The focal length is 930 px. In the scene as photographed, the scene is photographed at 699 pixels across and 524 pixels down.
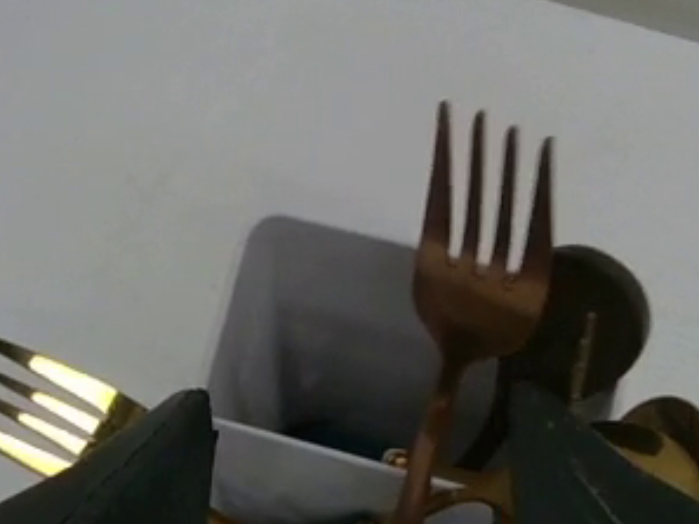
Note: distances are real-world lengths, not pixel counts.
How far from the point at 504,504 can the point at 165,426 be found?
0.097 metres

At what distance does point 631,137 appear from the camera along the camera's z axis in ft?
1.345

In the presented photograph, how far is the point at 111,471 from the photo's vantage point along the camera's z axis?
0.349 feet

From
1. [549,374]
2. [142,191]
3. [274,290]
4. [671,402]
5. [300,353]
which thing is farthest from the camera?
[142,191]

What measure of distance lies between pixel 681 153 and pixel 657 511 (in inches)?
13.56

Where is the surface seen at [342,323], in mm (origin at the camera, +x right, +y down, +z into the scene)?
(-2, 16, 249)

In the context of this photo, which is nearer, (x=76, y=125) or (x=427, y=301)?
(x=427, y=301)

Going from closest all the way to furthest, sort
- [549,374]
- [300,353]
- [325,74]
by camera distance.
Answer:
[549,374] → [300,353] → [325,74]

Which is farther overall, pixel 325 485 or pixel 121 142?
pixel 121 142

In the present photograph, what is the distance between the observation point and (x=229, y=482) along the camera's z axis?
0.232 meters

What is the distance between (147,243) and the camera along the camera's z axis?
38.0cm

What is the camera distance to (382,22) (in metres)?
0.448

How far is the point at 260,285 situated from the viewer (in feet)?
0.766

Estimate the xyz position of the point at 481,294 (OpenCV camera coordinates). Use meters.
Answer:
(0.026, 0.007, 0.185)

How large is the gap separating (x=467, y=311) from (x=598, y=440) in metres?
0.077

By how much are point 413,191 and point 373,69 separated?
7.2 centimetres

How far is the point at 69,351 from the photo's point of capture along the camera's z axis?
1.163ft

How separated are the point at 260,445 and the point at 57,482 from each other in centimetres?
11.8

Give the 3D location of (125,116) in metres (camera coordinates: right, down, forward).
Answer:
(-0.098, -0.064, 0.417)

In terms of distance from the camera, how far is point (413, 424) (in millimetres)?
276

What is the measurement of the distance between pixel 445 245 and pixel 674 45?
0.311 metres

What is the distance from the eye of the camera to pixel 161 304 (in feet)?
1.198

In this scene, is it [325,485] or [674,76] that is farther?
[674,76]
